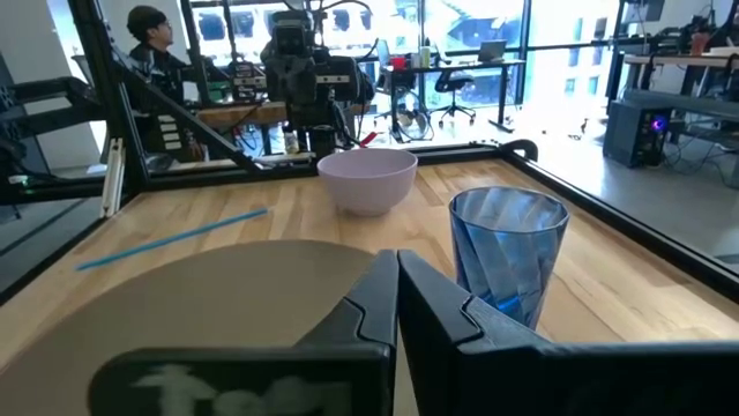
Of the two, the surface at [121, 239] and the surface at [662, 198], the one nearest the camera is the surface at [121, 239].
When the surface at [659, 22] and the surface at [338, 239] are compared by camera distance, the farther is the surface at [659, 22].
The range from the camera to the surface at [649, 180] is 270 cm.
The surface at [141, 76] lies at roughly 65 cm from the camera.
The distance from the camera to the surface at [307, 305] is 38 cm.
